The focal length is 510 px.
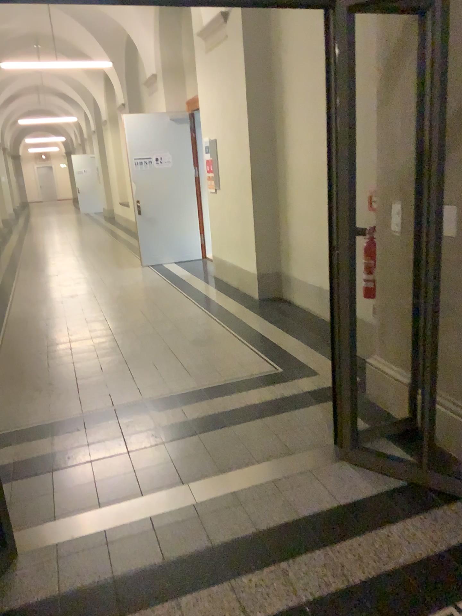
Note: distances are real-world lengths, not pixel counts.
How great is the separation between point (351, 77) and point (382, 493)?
1.82 m

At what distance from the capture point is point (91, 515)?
232 centimetres

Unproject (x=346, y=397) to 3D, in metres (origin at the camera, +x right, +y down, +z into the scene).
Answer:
(0.57, 0.47, 2.48)

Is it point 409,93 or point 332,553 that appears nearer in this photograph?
point 332,553

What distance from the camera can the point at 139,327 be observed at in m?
4.98

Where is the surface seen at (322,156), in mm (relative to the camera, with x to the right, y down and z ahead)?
(829, -1298, 4574)

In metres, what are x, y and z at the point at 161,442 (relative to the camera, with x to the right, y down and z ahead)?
(-0.39, 0.80, 2.89)

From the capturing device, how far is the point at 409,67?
2459 mm

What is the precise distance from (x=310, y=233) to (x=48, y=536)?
351 centimetres

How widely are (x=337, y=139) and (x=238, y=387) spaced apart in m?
1.93

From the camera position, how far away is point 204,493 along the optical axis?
2422mm

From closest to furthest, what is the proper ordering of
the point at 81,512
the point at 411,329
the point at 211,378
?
1. the point at 81,512
2. the point at 411,329
3. the point at 211,378

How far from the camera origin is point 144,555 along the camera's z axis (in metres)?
2.05

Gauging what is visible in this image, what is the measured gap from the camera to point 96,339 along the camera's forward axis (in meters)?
4.75

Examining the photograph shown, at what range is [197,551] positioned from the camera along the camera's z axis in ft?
6.74

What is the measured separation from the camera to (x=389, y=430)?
2818mm

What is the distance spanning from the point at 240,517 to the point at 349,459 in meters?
0.66

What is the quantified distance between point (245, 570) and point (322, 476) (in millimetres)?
683

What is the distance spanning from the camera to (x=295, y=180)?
495cm

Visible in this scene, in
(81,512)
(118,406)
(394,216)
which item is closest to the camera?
(81,512)

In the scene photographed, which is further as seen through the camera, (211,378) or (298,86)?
(298,86)

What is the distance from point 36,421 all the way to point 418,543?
2366 millimetres
